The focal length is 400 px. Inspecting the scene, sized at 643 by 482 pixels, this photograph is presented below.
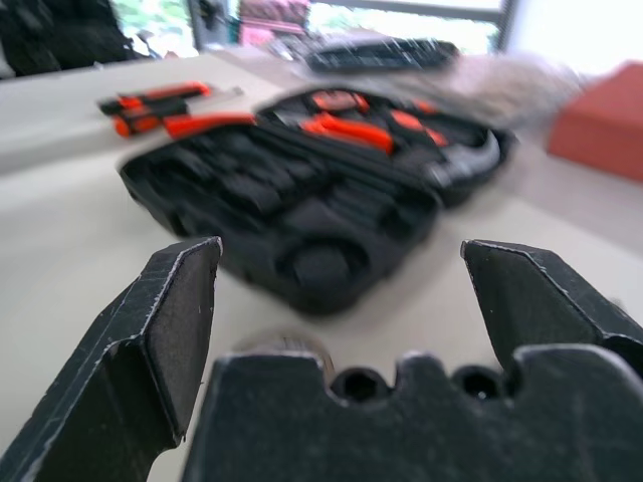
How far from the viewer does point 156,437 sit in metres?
0.065

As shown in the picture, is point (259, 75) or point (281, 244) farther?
point (259, 75)

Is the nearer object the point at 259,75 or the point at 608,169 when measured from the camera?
the point at 608,169

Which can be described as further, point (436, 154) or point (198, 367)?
point (436, 154)

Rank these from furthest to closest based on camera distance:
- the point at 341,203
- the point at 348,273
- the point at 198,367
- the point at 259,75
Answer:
1. the point at 259,75
2. the point at 341,203
3. the point at 348,273
4. the point at 198,367

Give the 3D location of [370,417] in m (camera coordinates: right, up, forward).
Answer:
(0.006, -0.020, 0.044)

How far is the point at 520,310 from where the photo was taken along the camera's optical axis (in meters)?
0.077

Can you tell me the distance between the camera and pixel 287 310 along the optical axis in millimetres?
233

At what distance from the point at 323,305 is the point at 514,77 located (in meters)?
0.469

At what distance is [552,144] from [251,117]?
0.989ft

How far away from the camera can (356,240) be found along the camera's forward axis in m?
0.253

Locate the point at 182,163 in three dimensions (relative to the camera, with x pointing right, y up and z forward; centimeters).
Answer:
(-11.8, 6.6, 34.5)

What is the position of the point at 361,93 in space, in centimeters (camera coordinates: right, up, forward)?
(5.1, 17.0, 46.3)

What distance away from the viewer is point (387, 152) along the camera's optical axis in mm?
360

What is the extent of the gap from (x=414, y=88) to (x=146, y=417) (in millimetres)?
529

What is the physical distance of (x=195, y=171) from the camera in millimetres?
335

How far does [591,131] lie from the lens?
36.3cm

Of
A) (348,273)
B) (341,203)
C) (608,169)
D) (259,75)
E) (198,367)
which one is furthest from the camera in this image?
(259,75)

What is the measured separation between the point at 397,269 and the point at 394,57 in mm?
430

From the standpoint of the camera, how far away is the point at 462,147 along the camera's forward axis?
370 millimetres

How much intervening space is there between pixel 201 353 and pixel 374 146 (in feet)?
1.035

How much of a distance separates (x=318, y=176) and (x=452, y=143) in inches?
5.47

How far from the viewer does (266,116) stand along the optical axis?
0.433 metres
